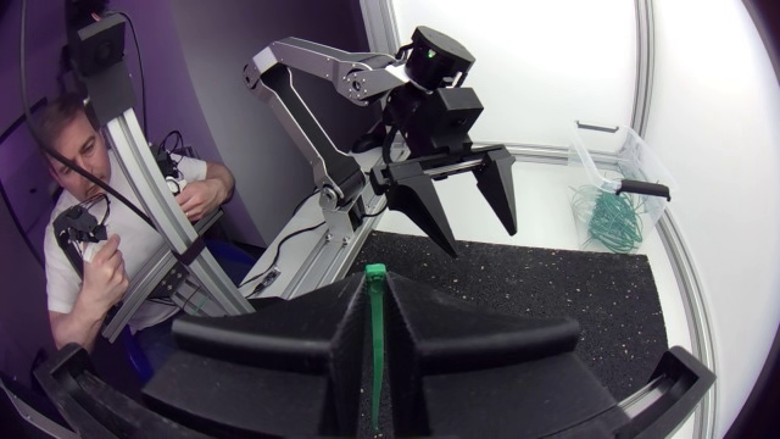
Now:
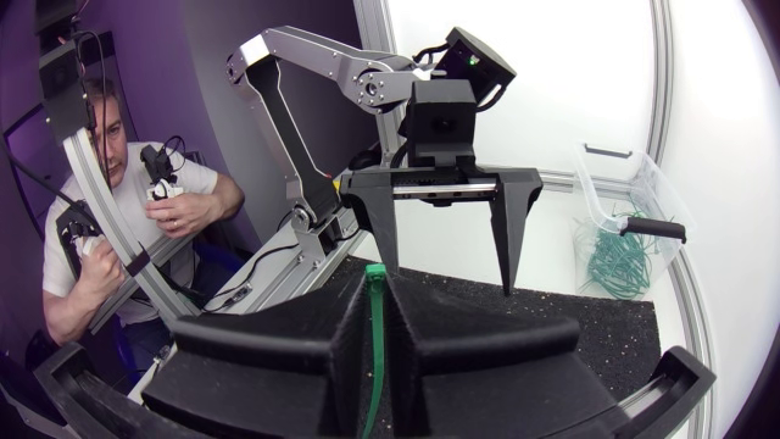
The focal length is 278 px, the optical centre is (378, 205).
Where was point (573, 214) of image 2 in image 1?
[569, 183]
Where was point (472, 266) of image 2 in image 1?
[489, 230]
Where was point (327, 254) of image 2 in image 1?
[354, 230]
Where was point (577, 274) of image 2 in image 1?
[578, 234]
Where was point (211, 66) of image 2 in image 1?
[204, 64]
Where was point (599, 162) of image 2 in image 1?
[589, 137]
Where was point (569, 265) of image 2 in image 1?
[571, 226]
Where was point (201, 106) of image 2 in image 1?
[194, 101]
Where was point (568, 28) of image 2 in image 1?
[559, 18]
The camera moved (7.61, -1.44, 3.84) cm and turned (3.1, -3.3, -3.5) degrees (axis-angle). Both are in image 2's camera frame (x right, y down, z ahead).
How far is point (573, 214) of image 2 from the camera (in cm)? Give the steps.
In image 1: (569, 183)
Lens distortion: too large to triangulate
Estimated depth: about 51.9 cm
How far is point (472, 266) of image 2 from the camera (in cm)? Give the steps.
In image 1: (489, 230)
Lens distortion: small
Corrected for the turn = (489, 230) rotated by (-3.1, 3.3, 3.5) degrees = (507, 254)
Disparity in x = 507 - 472 = 35 px
Pixels from centre = 507 - 378 = 129 px
Depth = (focal length * move right - pixels from centre * move ahead) / disparity = (278 * 7.61 - 129 * 3.84) / 35 = (2115.58 - 495.36) / 35 = 1620.22 / 35 = 46.3 cm
